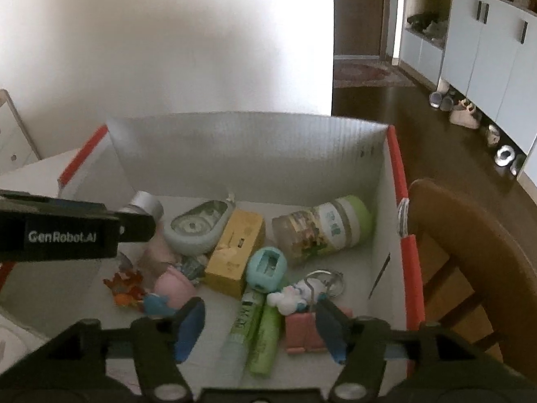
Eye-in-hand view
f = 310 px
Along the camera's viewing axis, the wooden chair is 0.219 m out.
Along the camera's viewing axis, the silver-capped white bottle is 0.257 m out.
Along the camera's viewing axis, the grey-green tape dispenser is 0.261 m out.
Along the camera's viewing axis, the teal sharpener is 0.239 m out.
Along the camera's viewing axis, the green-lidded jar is 0.246 m out.
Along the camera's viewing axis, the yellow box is 0.246 m out.
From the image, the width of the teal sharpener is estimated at 0.030 m.
